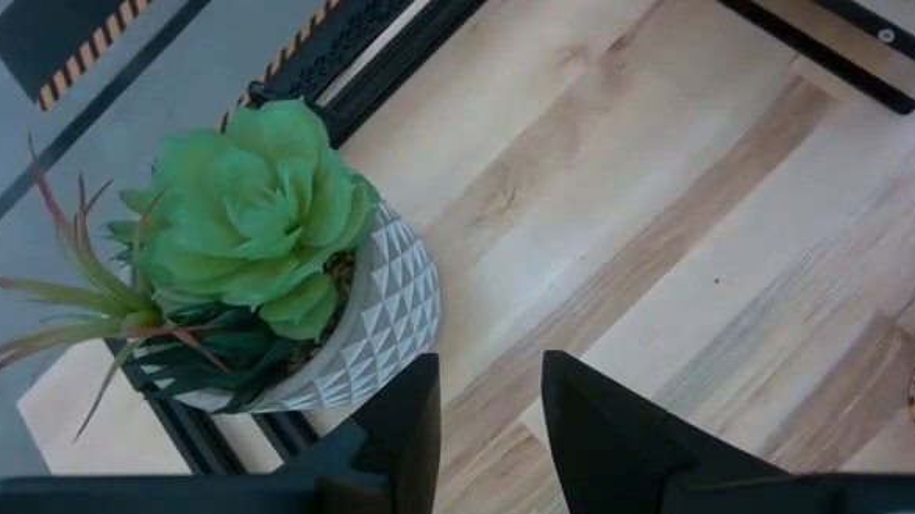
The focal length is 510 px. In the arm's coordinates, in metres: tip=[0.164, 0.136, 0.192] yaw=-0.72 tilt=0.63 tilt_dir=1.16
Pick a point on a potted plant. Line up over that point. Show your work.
Potted plant: pixel (253, 235)
Spot straight below the gripper: (536, 400)
Offset right in the picture ~ -0.098 m
Offset up in the picture ~ 0.059 m
Picture right, in the arm's axes = (cos(yaw), sin(yaw)) = (cos(-0.72), sin(-0.72)) = (0.752, -0.659)
Picture up, in the arm's axes = (-sin(yaw), cos(yaw)) = (0.659, 0.752)
Move = offset right * picture right + offset up * picture up = -0.098 * (0.752, -0.659) + 0.059 * (0.659, 0.752) = (-0.035, 0.109) m
New position = tip + move = (0.164, 0.136) + (-0.035, 0.109) = (0.129, 0.245) m
Length of the move = sqrt((-0.035)**2 + 0.109**2) = 0.114 m
Lined up already (within 0.02 m)? 0.114 >= 0.02, so no
